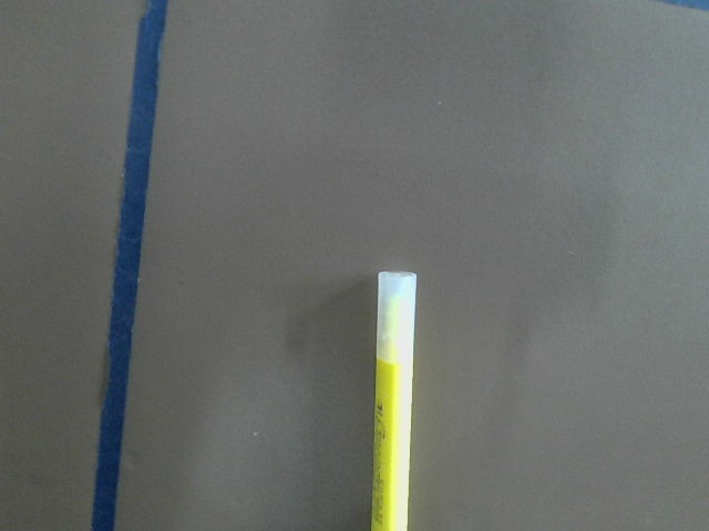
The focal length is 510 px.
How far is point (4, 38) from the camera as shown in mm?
197

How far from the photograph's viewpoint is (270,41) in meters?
0.201

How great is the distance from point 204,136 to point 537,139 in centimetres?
13.5

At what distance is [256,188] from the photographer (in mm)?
209

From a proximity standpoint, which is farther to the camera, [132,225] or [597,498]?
[597,498]

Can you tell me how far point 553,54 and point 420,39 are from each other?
2.12 inches

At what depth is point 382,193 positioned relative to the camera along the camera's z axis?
21.0 cm

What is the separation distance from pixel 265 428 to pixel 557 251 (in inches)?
5.78

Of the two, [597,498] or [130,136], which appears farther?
[597,498]

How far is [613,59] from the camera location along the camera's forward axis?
0.675 feet

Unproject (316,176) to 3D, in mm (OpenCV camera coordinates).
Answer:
(-16, -36, 209)

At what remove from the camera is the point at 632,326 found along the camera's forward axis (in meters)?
0.222

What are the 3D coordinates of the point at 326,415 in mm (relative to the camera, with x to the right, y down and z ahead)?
(-13, 66, 224)

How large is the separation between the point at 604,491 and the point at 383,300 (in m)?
0.137

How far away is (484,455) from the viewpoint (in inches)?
9.00

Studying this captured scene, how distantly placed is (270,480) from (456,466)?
0.083m

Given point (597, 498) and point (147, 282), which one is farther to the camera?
point (597, 498)

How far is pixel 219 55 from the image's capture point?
201 millimetres

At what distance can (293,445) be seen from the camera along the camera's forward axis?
0.225 m

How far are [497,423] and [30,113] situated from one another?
0.764 ft

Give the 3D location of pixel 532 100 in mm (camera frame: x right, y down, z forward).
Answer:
(71, -66, 207)
